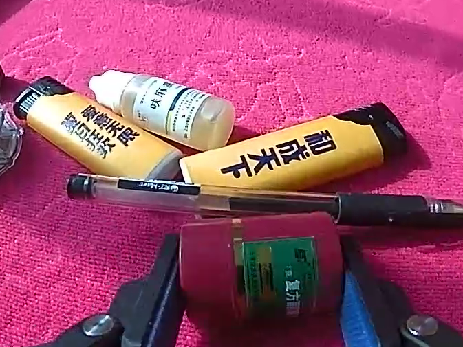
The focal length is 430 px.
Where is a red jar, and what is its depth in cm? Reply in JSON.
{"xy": [261, 268], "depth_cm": 10.1}
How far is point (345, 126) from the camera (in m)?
0.146
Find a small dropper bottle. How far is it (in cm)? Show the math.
Location: (168, 110)
Edges: (152, 132), (170, 81)
Span in pixels = √((170 - 152)² + (132 - 81)²) = 54 px
Actual span ≈ 1.9 cm
Depth = focal length · actual span / span in pixels = 430 · 1.9 / 54 = 15.1 cm
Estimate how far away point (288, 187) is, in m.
0.135
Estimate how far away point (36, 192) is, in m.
0.143
